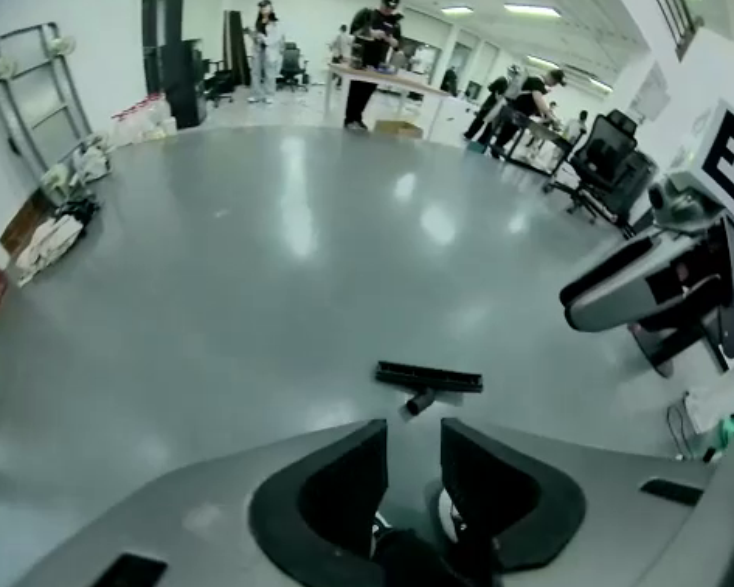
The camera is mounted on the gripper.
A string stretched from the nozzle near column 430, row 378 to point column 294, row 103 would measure 457 centimeters.
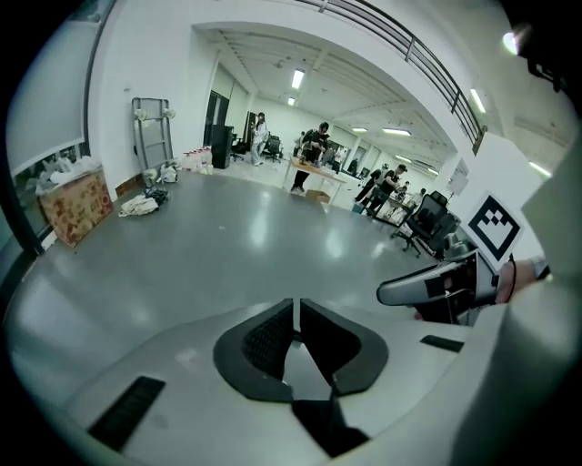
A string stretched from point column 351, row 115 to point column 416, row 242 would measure 448 centimeters.
